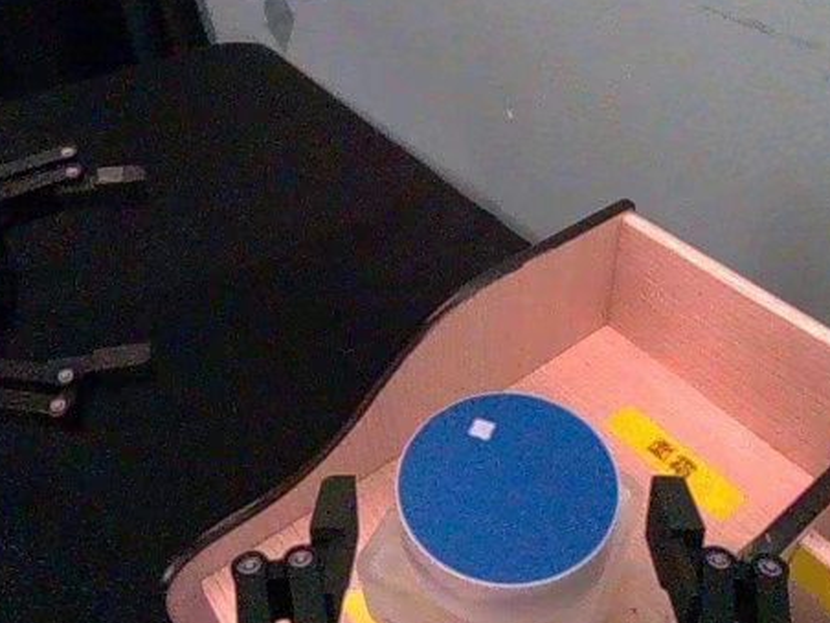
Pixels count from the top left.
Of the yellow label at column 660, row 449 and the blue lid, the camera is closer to the blue lid.
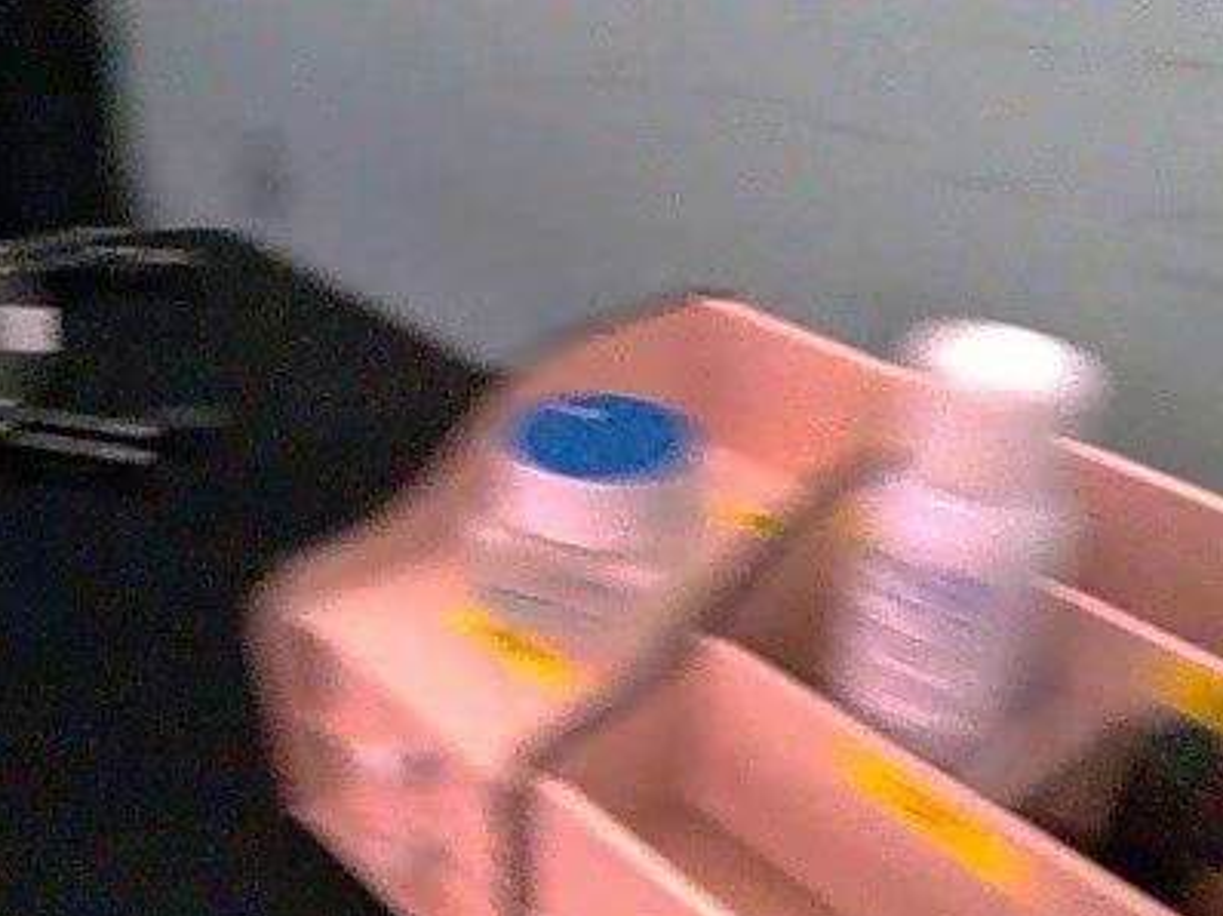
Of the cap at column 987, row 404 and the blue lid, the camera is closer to the cap.
